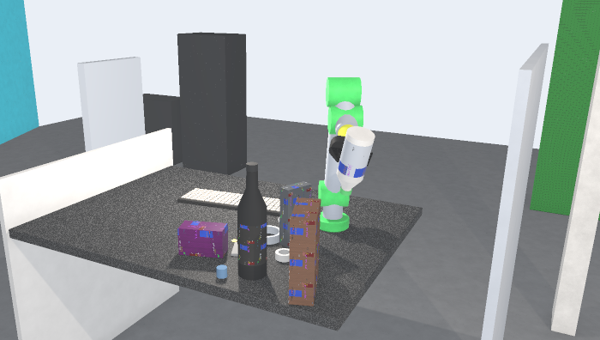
3D distance between the bottle at (252, 228) and the box at (304, 251): 0.17 m
foreground pick, the box at (304, 251) vs the spot at pixel (276, 205): the box at (304, 251)
depth of the bottle at (252, 228): 1.36 m
depth at the spot at pixel (348, 80): 1.50 m
